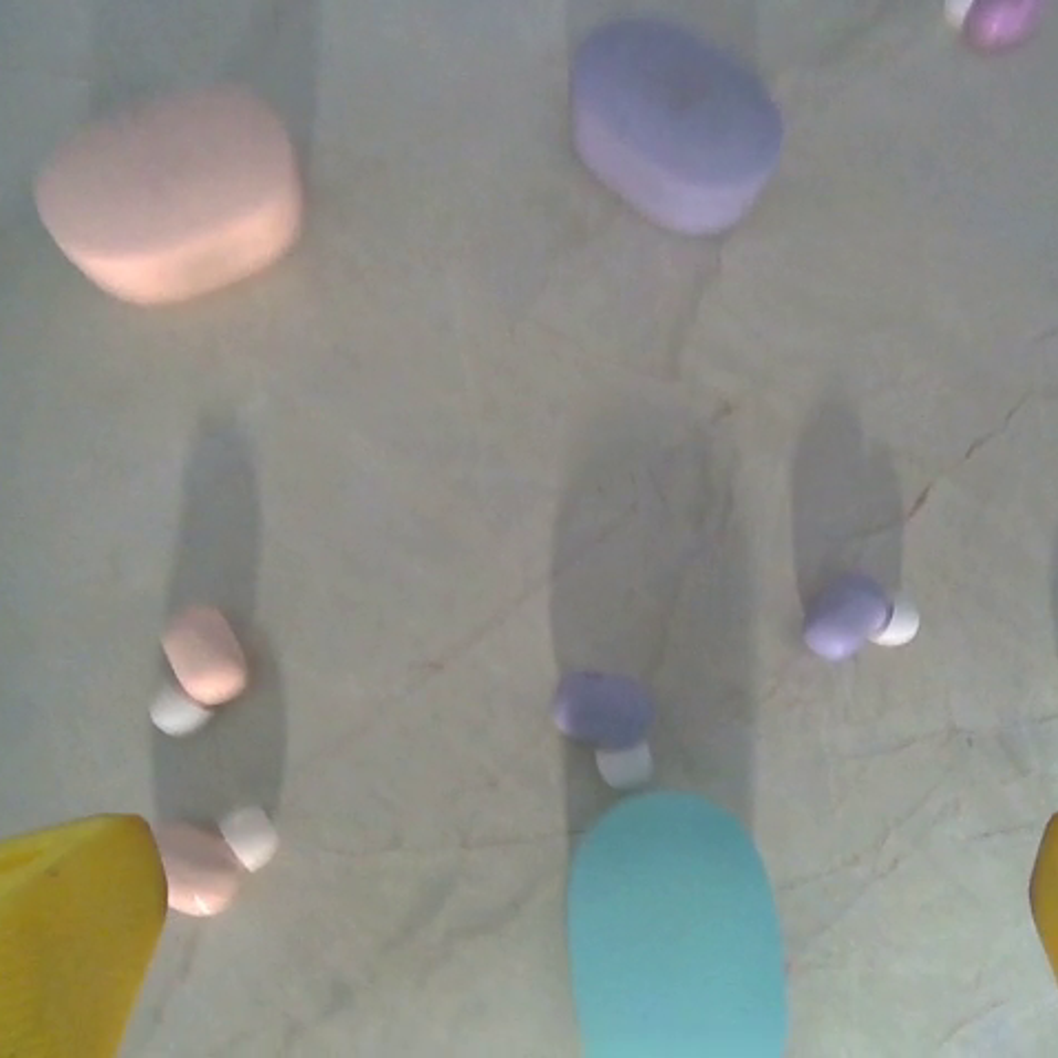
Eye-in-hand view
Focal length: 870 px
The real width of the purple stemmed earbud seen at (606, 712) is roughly 1.9 centimetres.
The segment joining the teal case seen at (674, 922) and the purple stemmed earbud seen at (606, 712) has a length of 4.4 centimetres.
